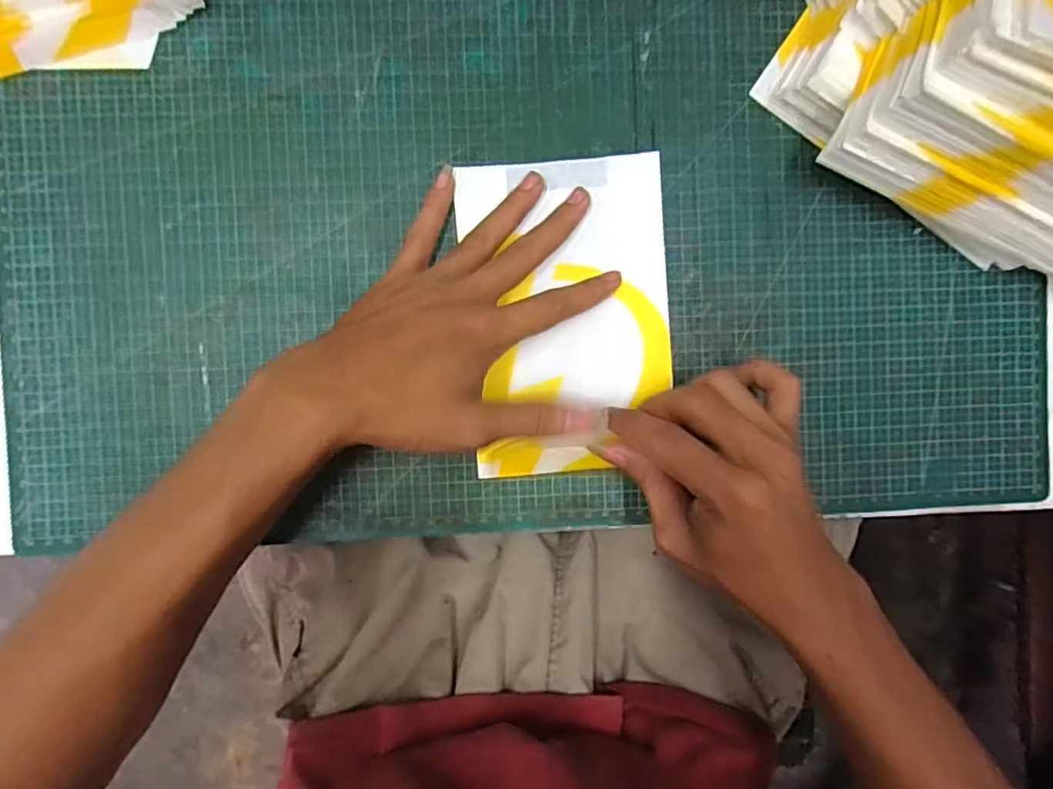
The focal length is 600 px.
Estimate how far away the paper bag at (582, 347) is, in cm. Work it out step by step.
Endpoints: (556, 160), (582, 470)
Actual size ≈ 17.3 cm
Apparent size = sqrt((582 - 556)^2 + (470 - 160)^2) = 311 px
Depth = focal length * actual size / apparent size = 600 * 17.3 / 311 = 33.4 cm
